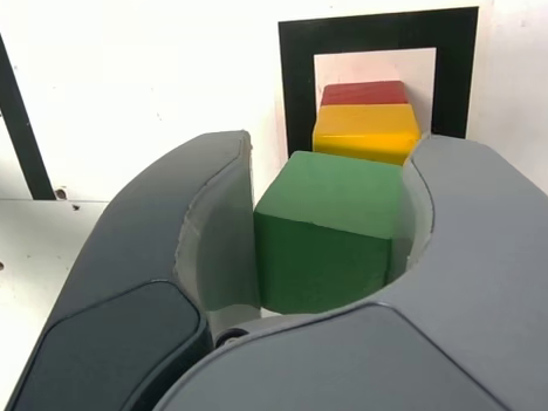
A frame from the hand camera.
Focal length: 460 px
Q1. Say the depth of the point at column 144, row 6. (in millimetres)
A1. I'd say 241 mm.

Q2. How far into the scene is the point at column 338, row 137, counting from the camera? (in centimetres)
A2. Estimated at 17.0 cm.

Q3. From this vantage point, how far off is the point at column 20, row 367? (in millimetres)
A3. 424 mm, roughly.

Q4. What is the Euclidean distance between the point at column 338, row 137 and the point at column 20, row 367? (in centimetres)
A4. Around 40.6 cm.

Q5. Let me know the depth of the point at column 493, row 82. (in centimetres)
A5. About 23.3 cm from the camera.

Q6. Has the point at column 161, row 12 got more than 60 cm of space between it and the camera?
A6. no

